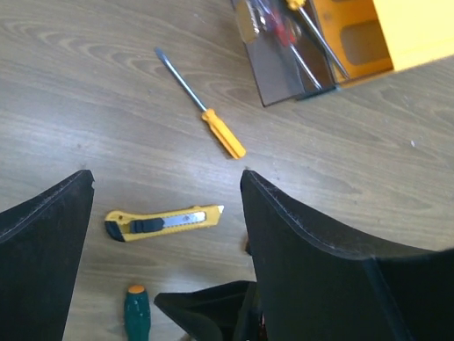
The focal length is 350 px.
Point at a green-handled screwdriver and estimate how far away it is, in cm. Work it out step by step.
Position in the image: (137, 306)
Edges: (124, 312), (149, 312)
Size in the image = 149 − 124 = 25 px
Real size ≈ 2.6 cm
Distance from the camera = focal length × real size ÷ size in the image = 350 × 2.6 ÷ 25 = 36.4 cm
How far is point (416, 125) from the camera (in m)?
0.512
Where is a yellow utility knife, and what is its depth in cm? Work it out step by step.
Position in the image: (123, 226)
Edges: (105, 226), (218, 220)
Size in the image = √((218 − 105)² + (226 − 220)²) = 113 px
Real size ≈ 12.5 cm
Distance from the camera = focal length × real size ÷ size in the image = 350 × 12.5 ÷ 113 = 38.7 cm
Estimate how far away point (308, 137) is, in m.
0.451
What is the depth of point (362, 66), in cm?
38.7
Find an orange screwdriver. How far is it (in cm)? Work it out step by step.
Position in the image: (217, 126)
Edges: (155, 48), (241, 156)
Size in the image = √((241 − 155)² + (156 − 48)²) = 138 px
Real size ≈ 16.1 cm
Distance from the camera = focal length × real size ÷ size in the image = 350 × 16.1 ÷ 138 = 40.8 cm
